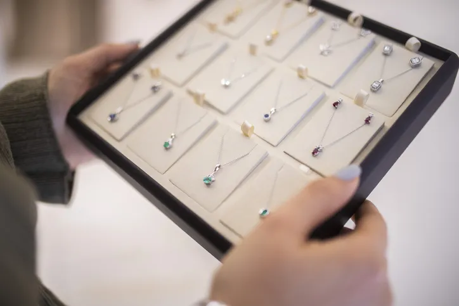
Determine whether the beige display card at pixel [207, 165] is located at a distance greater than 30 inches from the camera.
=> no
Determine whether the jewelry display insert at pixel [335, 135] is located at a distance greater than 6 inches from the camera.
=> yes
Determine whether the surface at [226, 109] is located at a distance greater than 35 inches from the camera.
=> no
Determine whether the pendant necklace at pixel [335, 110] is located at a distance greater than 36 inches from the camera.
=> no
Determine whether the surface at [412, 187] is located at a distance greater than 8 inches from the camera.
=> yes
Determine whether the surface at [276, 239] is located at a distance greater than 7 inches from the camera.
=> yes
